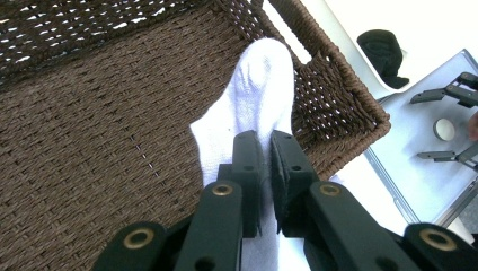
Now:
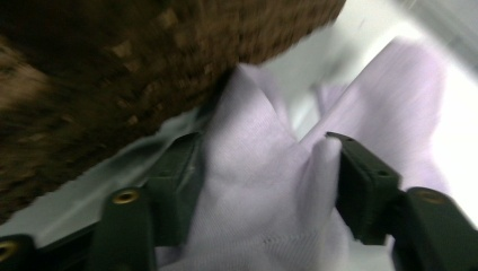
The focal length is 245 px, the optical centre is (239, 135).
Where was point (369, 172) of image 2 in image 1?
on the gripper
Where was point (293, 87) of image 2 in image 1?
hidden
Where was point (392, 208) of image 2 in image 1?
on the gripper
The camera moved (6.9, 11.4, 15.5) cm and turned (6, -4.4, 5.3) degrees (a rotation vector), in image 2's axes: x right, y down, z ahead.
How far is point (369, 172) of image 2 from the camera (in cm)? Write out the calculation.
Same point in image 1: it moves with the camera, so can't triangulate
Depth by eye ≈ 7.1 cm
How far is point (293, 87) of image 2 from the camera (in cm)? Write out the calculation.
Same point in image 1: hidden, so can't triangulate
Depth by eye ≈ 13.7 cm
